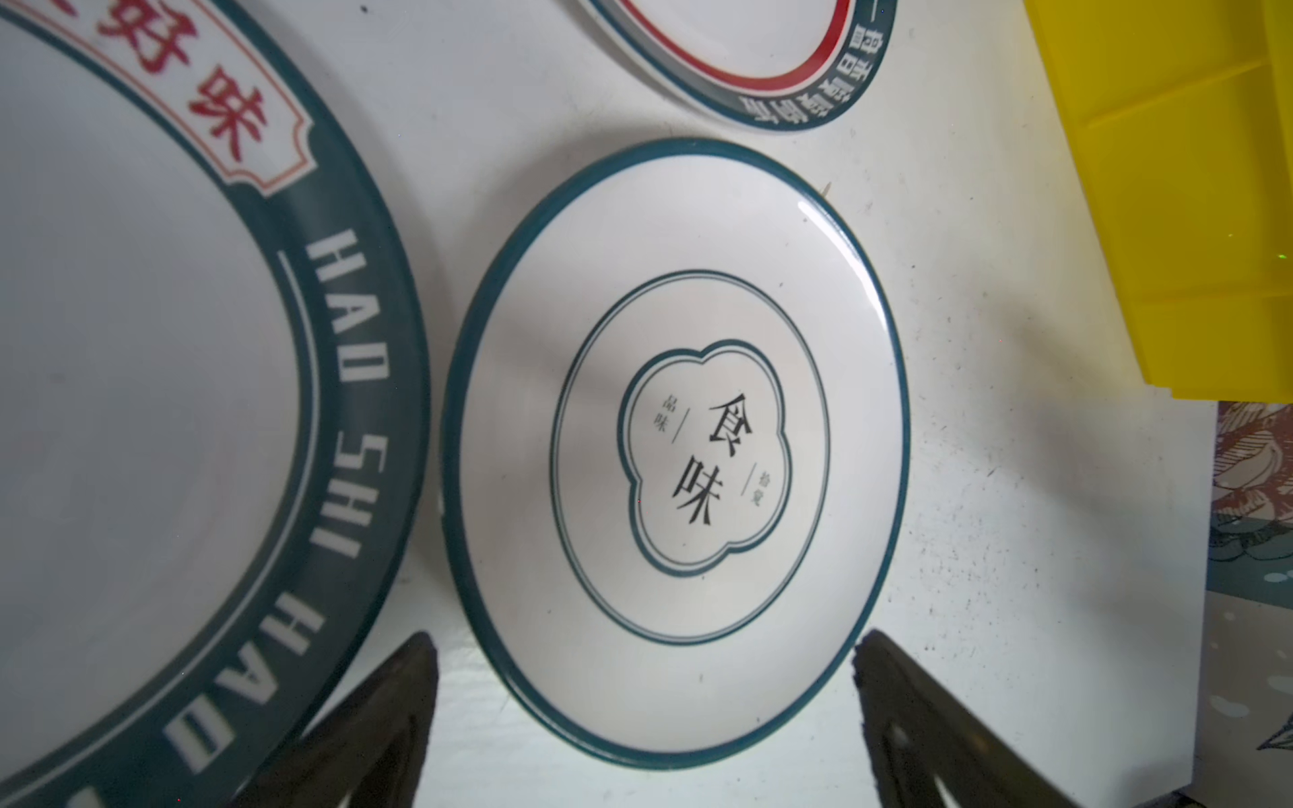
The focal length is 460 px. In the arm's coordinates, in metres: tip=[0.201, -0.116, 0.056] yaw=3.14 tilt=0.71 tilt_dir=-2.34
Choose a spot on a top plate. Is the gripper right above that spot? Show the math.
Top plate: at (774, 62)
Where the gripper would land: (562, 586)
Error right in the picture ≈ 0.082 m
Error up in the picture ≈ 0.169 m
Picture right, in the arm's axes = (cos(yaw), sin(yaw)) = (cos(3.14), sin(3.14)) = (-1.000, 0.002)
Picture up, in the arm's axes = (-sin(yaw), cos(yaw)) = (-0.002, -1.000)
Move = error right * picture right + error up * picture up = 0.082 * (-1.000, 0.002) + 0.169 * (-0.002, -1.000) = (-0.082, -0.169) m
New position = tip + move = (0.201, -0.116) + (-0.082, -0.169) = (0.119, -0.285) m
Distance to move = sqrt((-0.082)^2 + (-0.169)^2) = 0.188 m
Lined up (within 0.02 m)? 0.188 >= 0.02, so no
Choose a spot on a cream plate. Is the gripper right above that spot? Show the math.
Cream plate: at (675, 402)
Where the gripper would land: (562, 586)
Error right in the picture ≈ 0.038 m
Error up in the picture ≈ 0.050 m
Picture right, in the arm's axes = (cos(yaw), sin(yaw)) = (cos(3.14), sin(3.14)) = (-1.000, 0.002)
Picture up, in the arm's axes = (-sin(yaw), cos(yaw)) = (-0.002, -1.000)
Move = error right * picture right + error up * picture up = 0.038 * (-1.000, 0.002) + 0.050 * (-0.002, -1.000) = (-0.038, -0.050) m
New position = tip + move = (0.201, -0.116) + (-0.038, -0.050) = (0.163, -0.166) m
Distance to move = sqrt((-0.038)^2 + (-0.050)^2) = 0.063 m
Lined up (within 0.02 m)? 0.063 >= 0.02, so no
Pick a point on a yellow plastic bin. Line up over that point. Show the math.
Yellow plastic bin: at (1169, 74)
Where the gripper would land: (562, 586)
Error right in the picture ≈ 0.350 m
Error up in the picture ≈ 0.229 m
Picture right, in the arm's axes = (cos(yaw), sin(yaw)) = (cos(3.14), sin(3.14)) = (-1.000, 0.002)
Picture up, in the arm's axes = (-sin(yaw), cos(yaw)) = (-0.002, -1.000)
Move = error right * picture right + error up * picture up = 0.350 * (-1.000, 0.002) + 0.229 * (-0.002, -1.000) = (-0.350, -0.228) m
New position = tip + move = (0.201, -0.116) + (-0.350, -0.228) = (-0.149, -0.344) m
Distance to move = sqrt((-0.350)^2 + (-0.228)^2) = 0.418 m
Already lined up (within 0.02 m)? 0.418 >= 0.02, so no
